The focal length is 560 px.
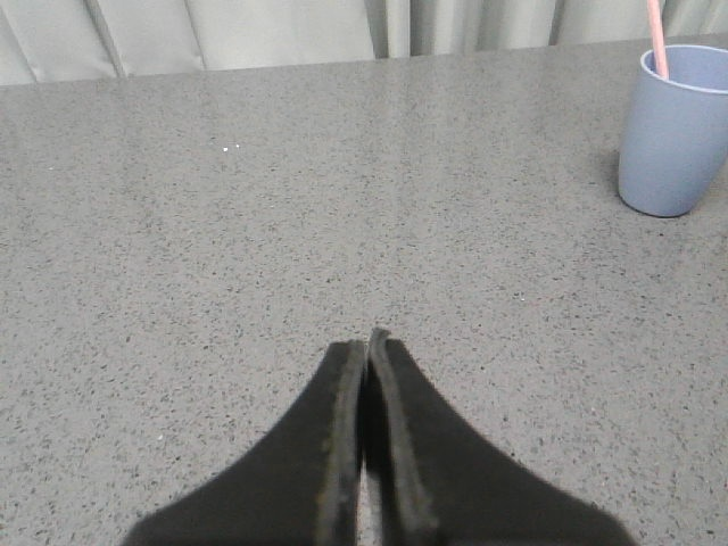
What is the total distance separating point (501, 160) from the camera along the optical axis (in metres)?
0.486

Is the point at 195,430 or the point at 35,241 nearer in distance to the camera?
the point at 195,430

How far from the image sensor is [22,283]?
379 mm

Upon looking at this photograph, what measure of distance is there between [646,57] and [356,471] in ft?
1.278

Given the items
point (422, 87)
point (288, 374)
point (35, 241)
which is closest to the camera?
point (288, 374)

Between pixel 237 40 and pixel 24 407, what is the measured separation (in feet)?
1.514

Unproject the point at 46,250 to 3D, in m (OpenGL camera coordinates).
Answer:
(-0.230, -0.002, -0.405)

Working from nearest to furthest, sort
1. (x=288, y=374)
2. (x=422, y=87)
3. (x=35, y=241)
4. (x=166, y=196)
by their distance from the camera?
(x=288, y=374), (x=35, y=241), (x=166, y=196), (x=422, y=87)

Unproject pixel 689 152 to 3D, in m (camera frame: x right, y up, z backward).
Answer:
(0.214, 0.063, -0.371)

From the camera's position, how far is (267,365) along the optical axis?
32.1 cm

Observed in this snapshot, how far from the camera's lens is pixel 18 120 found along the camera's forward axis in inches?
22.15

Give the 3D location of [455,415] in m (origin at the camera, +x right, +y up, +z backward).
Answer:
(0.014, -0.026, -0.086)

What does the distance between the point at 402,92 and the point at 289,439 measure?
551mm

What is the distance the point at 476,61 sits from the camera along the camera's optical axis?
2.135 feet

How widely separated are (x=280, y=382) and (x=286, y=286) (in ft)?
0.256

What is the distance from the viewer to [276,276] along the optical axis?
37.9 centimetres

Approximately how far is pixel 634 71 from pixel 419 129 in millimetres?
273

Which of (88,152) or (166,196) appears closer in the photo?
(166,196)

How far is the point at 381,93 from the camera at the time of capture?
23.35 inches

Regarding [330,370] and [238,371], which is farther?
[238,371]

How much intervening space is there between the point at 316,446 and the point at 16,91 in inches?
26.90

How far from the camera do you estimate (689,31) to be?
0.703 meters

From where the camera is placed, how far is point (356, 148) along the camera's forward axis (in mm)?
507
